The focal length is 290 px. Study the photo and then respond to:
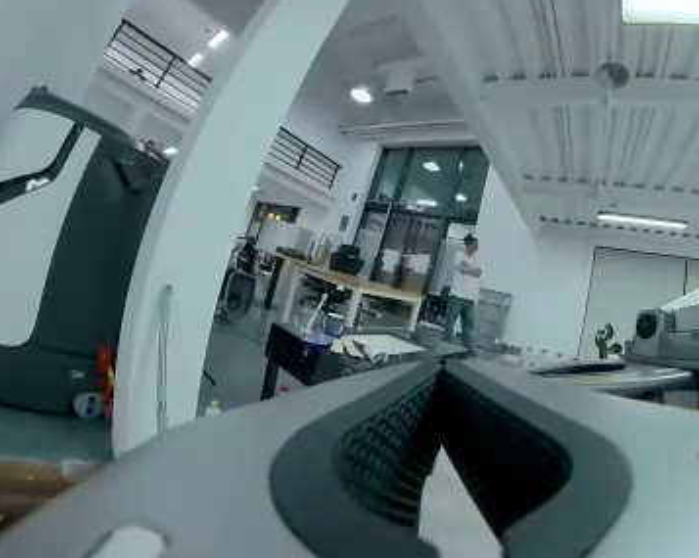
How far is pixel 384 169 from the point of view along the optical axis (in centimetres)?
609.6

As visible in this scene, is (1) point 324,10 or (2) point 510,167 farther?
(2) point 510,167

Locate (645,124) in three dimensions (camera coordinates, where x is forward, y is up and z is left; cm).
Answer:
(136.8, 118.3, -233.6)

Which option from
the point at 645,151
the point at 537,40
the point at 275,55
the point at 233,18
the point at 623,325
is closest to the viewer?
the point at 275,55

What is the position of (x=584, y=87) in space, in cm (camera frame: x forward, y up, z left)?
(129.3, 128.7, -155.0)

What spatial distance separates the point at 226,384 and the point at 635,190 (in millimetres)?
4327

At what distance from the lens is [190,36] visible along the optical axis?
180.96 inches

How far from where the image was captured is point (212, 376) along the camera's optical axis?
1.802 metres

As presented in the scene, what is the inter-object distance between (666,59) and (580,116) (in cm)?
90.9

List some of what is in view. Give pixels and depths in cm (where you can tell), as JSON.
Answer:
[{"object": "white pillar", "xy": [228, 218], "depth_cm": 84.5}, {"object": "mop", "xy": [165, 359]}]

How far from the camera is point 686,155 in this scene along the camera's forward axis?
4.556 ft

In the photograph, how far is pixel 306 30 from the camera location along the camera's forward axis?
0.787 metres

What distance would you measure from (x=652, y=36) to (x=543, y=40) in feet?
2.341

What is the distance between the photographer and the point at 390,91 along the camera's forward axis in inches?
211.22

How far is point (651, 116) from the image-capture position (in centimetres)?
126.4

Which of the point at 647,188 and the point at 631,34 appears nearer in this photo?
the point at 631,34

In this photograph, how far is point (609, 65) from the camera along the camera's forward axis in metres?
0.868

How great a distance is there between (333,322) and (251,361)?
4.231ft
